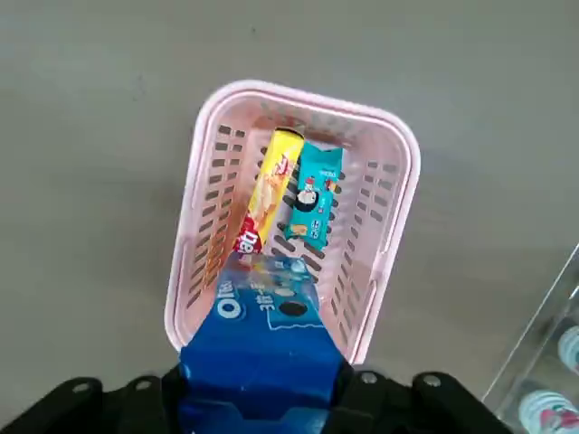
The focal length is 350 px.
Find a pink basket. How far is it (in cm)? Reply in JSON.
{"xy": [222, 171], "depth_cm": 37.3}
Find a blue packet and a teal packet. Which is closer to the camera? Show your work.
Blue packet: pixel (262, 354), depth: about 12.0 cm
Teal packet: pixel (320, 166), depth: about 42.2 cm
Comparison: 12.0 < 42.2
Closer to the camera: blue packet
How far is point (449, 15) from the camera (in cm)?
41.7
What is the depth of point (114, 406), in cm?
9.8
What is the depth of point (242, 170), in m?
0.454
